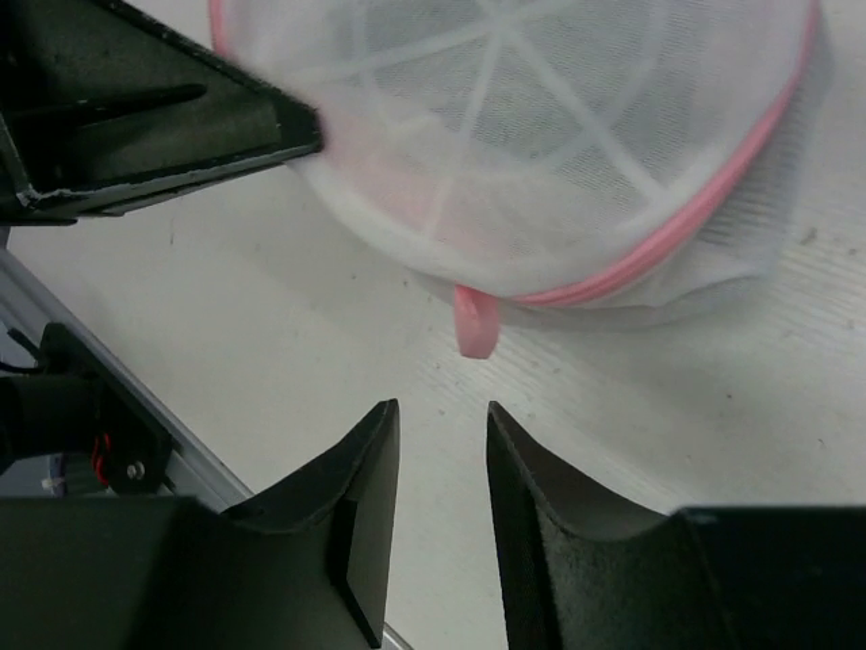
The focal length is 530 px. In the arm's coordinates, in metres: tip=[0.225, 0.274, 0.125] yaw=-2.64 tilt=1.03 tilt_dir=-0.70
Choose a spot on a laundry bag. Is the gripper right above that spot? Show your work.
Laundry bag: pixel (575, 161)
Spot straight below the gripper: (569, 382)
Error right in the picture ≈ 0.036 m
Error up in the picture ≈ 0.065 m
Picture right, in the arm's axes = (cos(yaw), sin(yaw)) = (cos(-2.64), sin(-2.64)) = (-0.877, -0.481)
Picture up, in the arm's axes = (-sin(yaw), cos(yaw)) = (0.481, -0.877)
Move = error right × picture right + error up × picture up = 0.036 × (-0.877, -0.481) + 0.065 × (0.481, -0.877) = (0.000, -0.074) m
Target = tip + move = (0.225, 0.274) + (0.000, -0.074) = (0.225, 0.200) m
Distance to move = √(0.000² + (-0.074)²) = 0.074 m
Lined up (within 0.02 m)? 0.074 ≥ 0.02, so no
